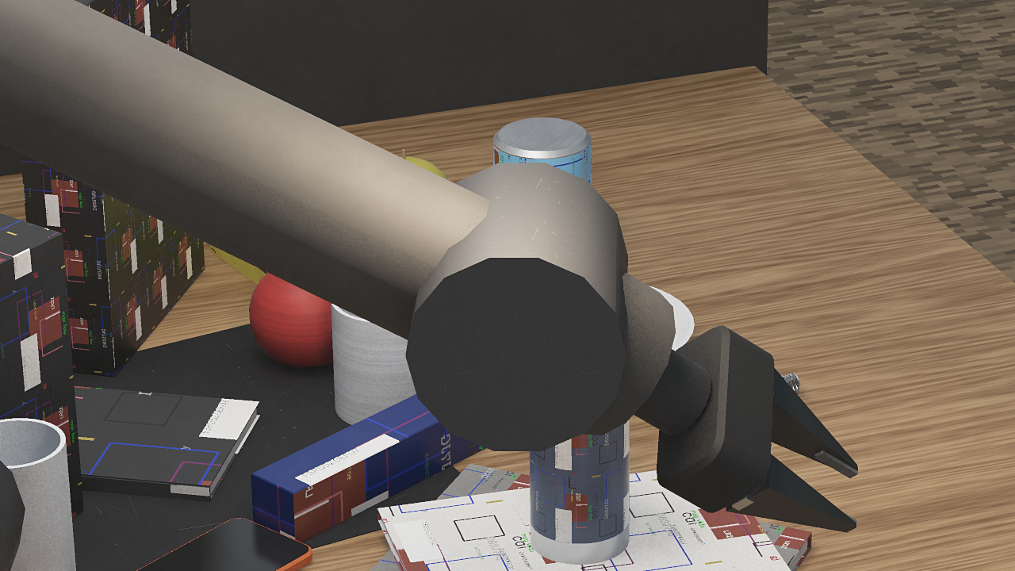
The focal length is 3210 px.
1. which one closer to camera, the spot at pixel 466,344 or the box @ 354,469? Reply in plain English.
Between the spot at pixel 466,344 and the box @ 354,469, the one closer to the camera is the spot at pixel 466,344.
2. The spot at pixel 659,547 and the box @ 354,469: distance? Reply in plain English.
The direct distance between the spot at pixel 659,547 and the box @ 354,469 works out to 0.7 ft.
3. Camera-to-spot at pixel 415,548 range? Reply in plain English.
From the viewpoint of this photo, the spot at pixel 415,548 is 6.6 ft away.
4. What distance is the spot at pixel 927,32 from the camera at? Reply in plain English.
Judging by eye, the spot at pixel 927,32 is 15.8 ft from the camera.
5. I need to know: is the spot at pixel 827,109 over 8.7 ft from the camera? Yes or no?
yes
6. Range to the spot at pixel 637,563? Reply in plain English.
The depth of the spot at pixel 637,563 is 6.6 ft.
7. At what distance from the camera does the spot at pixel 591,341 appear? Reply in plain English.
The spot at pixel 591,341 lies at roughly 5.2 ft from the camera.
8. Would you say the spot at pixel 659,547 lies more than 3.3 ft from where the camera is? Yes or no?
yes
